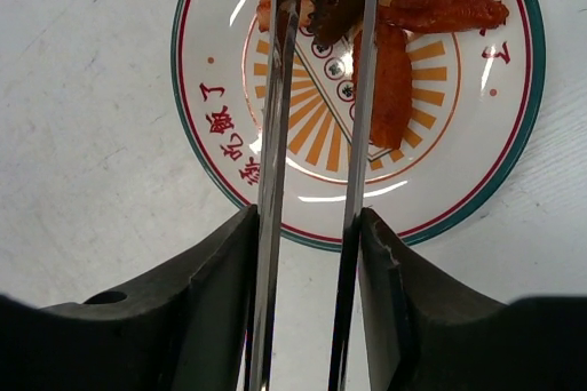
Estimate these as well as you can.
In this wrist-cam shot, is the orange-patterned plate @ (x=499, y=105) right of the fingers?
Yep

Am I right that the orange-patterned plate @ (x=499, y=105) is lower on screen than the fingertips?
Nope.

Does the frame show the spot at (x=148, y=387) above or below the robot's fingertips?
Below.

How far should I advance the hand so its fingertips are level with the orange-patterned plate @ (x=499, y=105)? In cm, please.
Roughly 8.6 cm.

